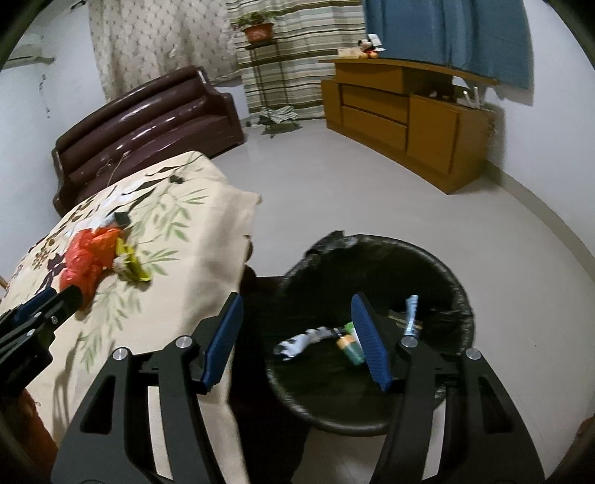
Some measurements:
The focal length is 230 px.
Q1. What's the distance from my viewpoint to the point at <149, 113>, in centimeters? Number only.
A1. 170.4

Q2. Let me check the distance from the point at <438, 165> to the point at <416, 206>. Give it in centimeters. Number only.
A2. 28.9

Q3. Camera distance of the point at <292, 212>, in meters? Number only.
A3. 1.174

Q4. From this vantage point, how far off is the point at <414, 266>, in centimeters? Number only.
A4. 27.1

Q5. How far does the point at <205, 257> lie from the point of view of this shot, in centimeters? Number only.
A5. 19.0

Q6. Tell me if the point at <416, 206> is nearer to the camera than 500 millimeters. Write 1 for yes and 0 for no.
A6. 0

